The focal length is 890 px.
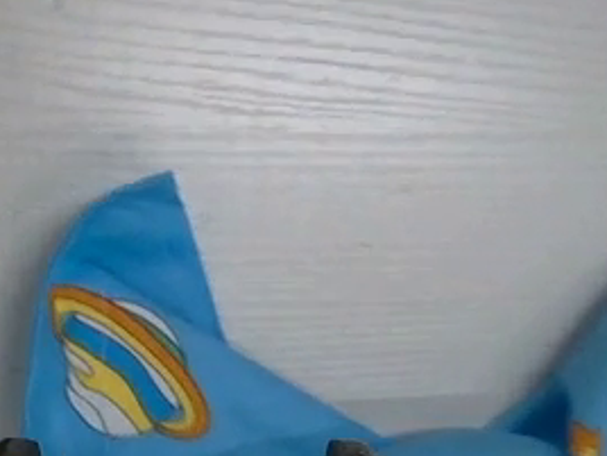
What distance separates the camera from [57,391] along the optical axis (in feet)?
0.73

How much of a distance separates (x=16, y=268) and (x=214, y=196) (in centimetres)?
5.9

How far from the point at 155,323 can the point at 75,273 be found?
2.6 centimetres

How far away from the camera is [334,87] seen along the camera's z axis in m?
0.27

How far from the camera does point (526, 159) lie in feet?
0.96

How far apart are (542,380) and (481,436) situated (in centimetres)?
3.3

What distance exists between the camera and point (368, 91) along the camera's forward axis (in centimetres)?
27.4

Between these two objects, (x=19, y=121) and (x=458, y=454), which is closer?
(x=19, y=121)

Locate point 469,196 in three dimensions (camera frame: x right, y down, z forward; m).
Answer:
(0.051, -0.009, 0.285)

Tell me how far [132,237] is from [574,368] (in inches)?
5.77

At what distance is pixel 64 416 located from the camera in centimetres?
22.4

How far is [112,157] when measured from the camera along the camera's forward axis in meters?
0.25

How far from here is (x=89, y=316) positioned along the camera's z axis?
0.23m

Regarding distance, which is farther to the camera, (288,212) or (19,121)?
(288,212)

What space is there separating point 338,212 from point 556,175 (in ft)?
0.24

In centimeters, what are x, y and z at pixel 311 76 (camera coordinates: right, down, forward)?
(0.2, -4.3, 26.8)

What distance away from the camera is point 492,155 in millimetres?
287

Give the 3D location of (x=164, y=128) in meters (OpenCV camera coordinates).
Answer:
(-0.039, -0.028, 0.253)

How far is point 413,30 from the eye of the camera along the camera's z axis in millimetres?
278

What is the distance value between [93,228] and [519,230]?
0.14m
